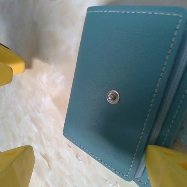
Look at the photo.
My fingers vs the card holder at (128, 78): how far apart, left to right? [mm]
22 mm to the right
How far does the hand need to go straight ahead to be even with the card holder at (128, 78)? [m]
0.015 m
